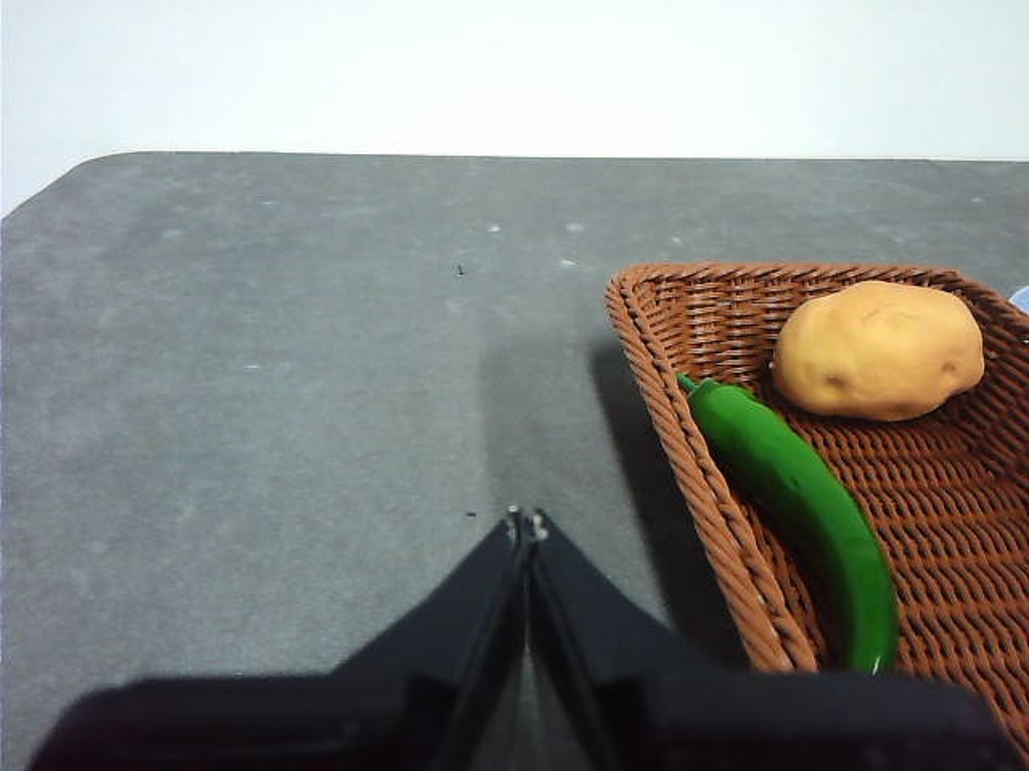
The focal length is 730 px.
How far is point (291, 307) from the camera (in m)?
0.445
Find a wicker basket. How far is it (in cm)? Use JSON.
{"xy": [724, 532], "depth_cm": 21.1}
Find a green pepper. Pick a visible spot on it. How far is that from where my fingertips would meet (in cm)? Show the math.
Where the fingertips would meet: pixel (532, 561), depth: about 12.3 cm
Green pepper: pixel (796, 505), depth: about 26.5 cm
Ahead = object depth - fingertip depth = 26.5 - 12.3 = 14.2 cm
Right of the fingertips: about 9.7 cm
Down from the fingertips: about 1.3 cm
Total distance = sqrt(ahead^2 + right^2 + down^2) = sqrt(14.2^2 + 9.7^2 + 1.3^2) = 17.2 cm
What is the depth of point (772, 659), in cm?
17.9
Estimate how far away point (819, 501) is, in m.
0.259
